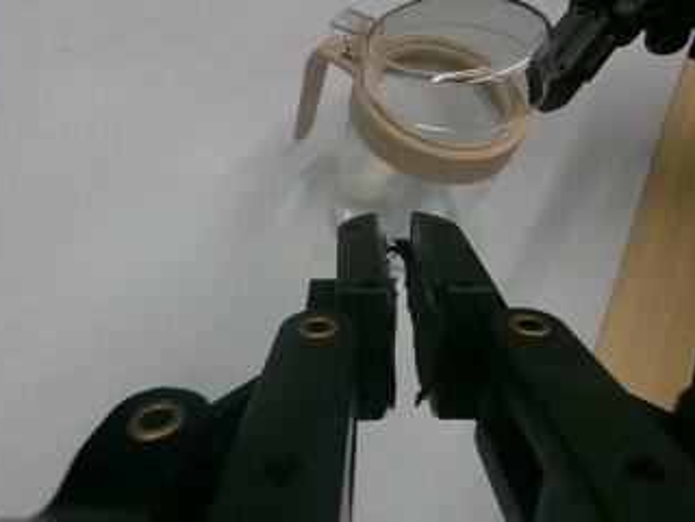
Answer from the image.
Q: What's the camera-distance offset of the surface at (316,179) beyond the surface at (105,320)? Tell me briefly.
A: By about 6.7 centimetres.
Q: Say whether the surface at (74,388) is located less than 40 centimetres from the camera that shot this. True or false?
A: True.
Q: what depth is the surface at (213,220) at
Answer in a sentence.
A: It's roughly 26.4 centimetres from the lens.
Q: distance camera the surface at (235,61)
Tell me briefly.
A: Close to 33.7 centimetres.
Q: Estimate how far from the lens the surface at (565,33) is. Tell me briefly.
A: Looks like 21.8 centimetres.
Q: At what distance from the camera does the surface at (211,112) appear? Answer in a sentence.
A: It's about 30.7 centimetres away.
